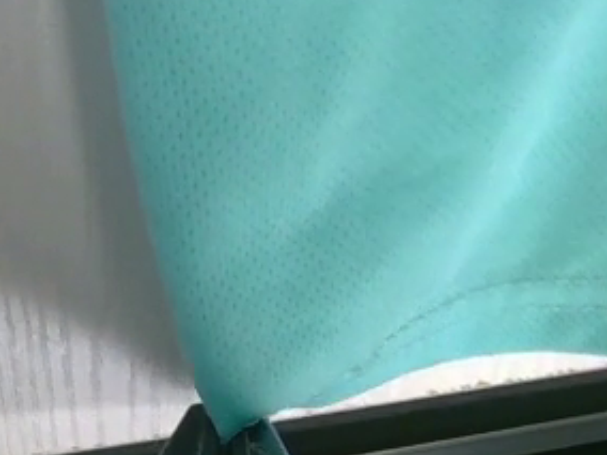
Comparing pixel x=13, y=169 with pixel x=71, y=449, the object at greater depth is pixel x=71, y=449.
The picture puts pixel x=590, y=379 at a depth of 197 millimetres.
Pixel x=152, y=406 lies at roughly 142 millimetres from the camera.
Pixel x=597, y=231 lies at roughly 163 millimetres from the camera.
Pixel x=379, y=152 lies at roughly 134 millimetres from the camera.
